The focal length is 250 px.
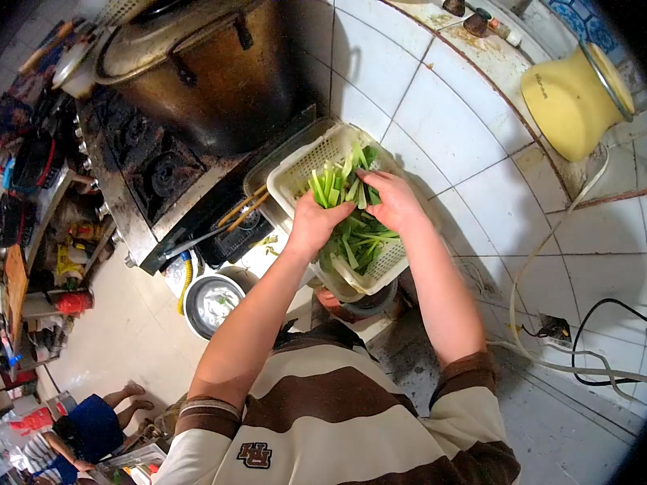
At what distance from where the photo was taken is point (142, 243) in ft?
1.447

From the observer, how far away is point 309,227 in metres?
0.351

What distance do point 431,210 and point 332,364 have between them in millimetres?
354

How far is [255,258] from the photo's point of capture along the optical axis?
1.844 ft

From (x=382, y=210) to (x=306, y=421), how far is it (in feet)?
1.059

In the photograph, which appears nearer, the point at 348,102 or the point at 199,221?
the point at 348,102

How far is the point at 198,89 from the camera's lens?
0.742 feet

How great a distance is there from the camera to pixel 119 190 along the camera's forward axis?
1.472 feet

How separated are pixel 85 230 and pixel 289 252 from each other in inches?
66.34

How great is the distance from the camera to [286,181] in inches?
19.71

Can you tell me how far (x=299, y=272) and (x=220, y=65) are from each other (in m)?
0.295

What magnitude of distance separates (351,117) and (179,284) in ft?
1.919

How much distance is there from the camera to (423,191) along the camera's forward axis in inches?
18.58

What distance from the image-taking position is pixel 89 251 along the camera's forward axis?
3.626ft

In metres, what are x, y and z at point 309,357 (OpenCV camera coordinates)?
(-0.020, 0.186, 0.371)

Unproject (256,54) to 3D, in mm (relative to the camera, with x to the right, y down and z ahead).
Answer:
(-77, -235, 234)

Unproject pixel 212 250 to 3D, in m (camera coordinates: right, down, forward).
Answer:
(-0.265, 0.017, 0.553)

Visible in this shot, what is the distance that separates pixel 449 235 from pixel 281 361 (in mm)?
417

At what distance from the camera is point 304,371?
341mm
